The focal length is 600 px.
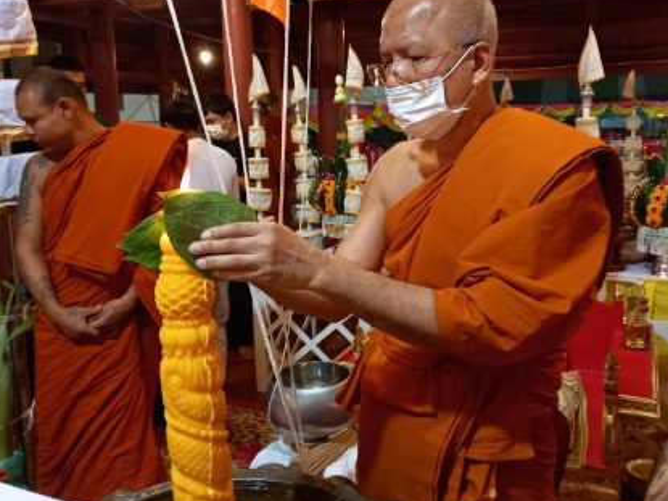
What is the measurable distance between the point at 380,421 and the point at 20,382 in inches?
61.6

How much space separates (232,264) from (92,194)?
1578 mm

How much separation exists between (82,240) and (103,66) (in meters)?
6.46

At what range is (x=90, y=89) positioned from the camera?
11615 mm

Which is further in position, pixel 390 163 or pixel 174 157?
pixel 174 157

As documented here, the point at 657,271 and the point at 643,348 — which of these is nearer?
the point at 643,348

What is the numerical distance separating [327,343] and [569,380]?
8.77ft

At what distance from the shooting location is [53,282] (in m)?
2.23

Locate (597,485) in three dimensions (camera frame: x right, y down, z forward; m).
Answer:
(0.85, 0.75, 1.97)

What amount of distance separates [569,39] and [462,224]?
26.8ft

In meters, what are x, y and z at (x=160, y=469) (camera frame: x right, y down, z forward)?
(-0.66, 0.83, 2.32)

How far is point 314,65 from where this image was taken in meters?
7.41

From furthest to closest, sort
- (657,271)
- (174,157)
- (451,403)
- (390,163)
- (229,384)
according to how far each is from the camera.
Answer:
(229,384) → (657,271) → (174,157) → (390,163) → (451,403)

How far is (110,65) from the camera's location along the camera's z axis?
7759mm

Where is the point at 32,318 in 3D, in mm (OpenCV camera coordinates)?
(-1031, 229, 2052)

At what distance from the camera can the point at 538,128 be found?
111 cm

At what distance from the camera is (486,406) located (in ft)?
3.74

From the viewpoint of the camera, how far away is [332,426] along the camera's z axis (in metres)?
2.13

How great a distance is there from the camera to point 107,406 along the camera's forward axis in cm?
222

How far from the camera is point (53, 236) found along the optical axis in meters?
2.21

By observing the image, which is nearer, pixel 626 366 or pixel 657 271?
pixel 626 366

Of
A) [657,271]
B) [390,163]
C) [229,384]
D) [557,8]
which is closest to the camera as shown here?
[390,163]

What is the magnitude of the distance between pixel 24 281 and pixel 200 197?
5.94 ft
